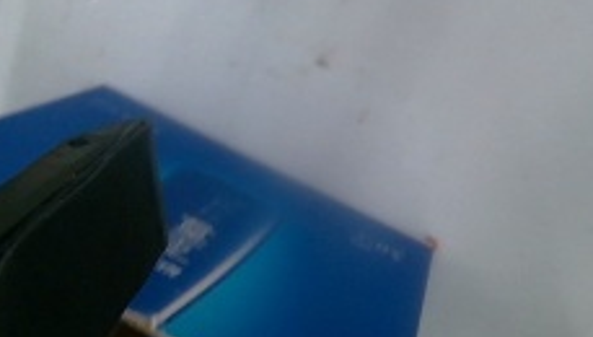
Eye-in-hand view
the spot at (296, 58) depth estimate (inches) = 13.6
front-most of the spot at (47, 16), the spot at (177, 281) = spot at (177, 281)
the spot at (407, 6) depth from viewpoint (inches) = 12.4
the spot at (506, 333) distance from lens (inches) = 14.7
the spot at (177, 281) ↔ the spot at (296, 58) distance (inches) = 6.0
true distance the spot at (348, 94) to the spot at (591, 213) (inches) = 6.6
